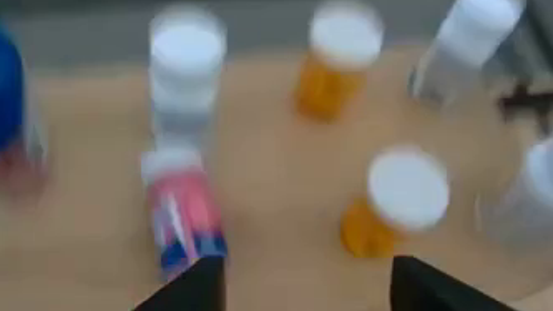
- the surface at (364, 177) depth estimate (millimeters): 366
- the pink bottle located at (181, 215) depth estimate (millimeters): 290
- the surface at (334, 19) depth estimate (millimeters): 340
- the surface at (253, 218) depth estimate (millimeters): 337
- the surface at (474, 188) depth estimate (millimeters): 376
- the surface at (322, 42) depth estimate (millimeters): 331
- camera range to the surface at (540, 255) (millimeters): 358
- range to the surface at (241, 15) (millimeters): 1755
